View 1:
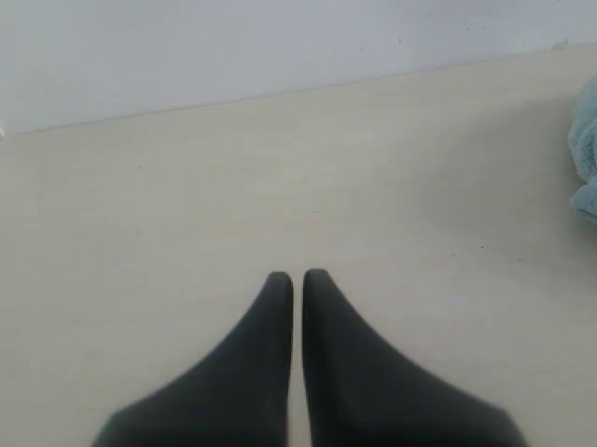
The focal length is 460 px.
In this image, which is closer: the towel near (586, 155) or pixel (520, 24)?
The towel near (586, 155).
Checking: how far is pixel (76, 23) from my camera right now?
Approximately 0.611 m.
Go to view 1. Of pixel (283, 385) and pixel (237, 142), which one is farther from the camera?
Pixel (237, 142).
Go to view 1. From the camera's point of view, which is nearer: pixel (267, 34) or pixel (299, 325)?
Pixel (299, 325).
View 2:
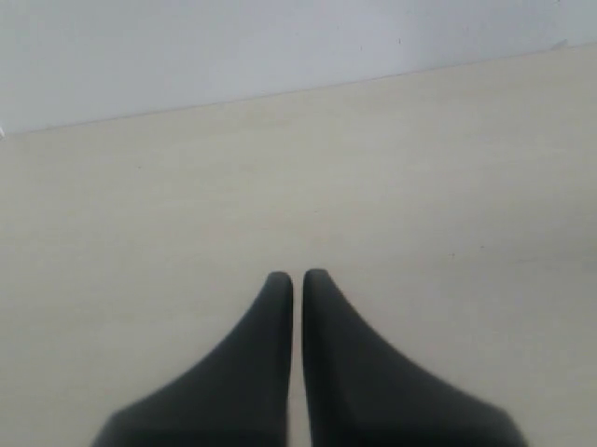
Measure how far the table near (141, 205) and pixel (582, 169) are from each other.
Approximately 0.433 m.
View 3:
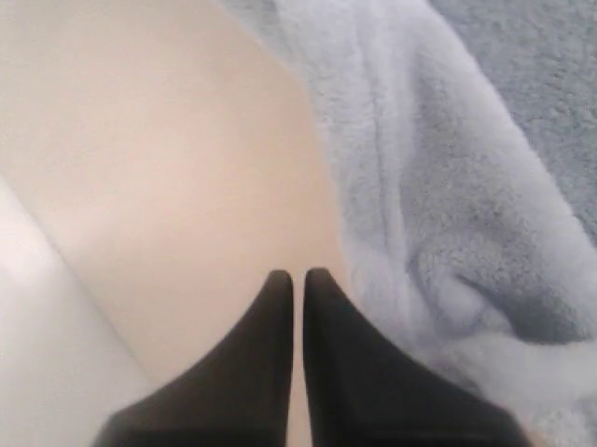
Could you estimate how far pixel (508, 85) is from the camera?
Approximately 0.133 m.
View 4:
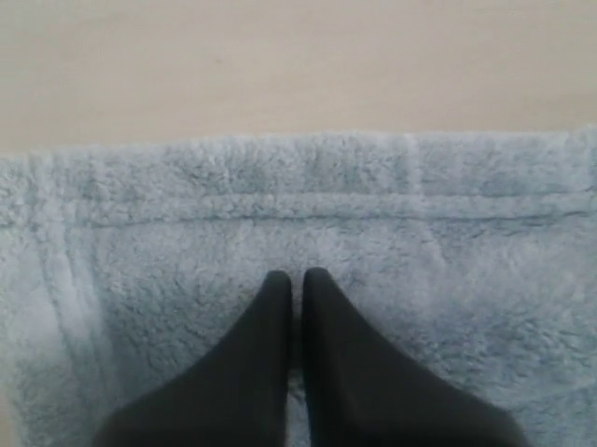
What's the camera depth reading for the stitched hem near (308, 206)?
Approximately 0.134 m.
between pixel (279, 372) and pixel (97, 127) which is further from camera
Pixel (97, 127).
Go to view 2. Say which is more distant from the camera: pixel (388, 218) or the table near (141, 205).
The table near (141, 205).
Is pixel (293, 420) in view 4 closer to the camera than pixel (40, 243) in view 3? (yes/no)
Yes.
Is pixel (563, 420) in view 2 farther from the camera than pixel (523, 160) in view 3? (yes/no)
Yes.
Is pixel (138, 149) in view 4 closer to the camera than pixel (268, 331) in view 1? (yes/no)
No.
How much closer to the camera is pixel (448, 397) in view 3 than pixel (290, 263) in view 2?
0.321 m.
